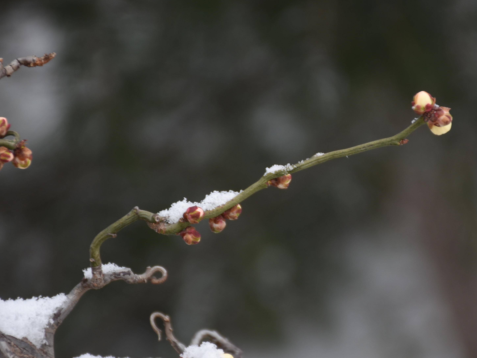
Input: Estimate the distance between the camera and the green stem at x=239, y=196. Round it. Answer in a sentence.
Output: Relative to the camera, the green stem at x=239, y=196 sits at a depth of 13 centimetres.
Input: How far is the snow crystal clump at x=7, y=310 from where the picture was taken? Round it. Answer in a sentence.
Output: The distance between the lens and the snow crystal clump at x=7, y=310 is 14 centimetres.
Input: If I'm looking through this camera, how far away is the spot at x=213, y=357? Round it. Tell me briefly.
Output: The spot at x=213, y=357 is at a depth of 13 centimetres.
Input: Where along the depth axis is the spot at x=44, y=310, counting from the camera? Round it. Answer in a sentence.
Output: Measured from the camera, the spot at x=44, y=310 is 14 centimetres away.
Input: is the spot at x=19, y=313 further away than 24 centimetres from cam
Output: No
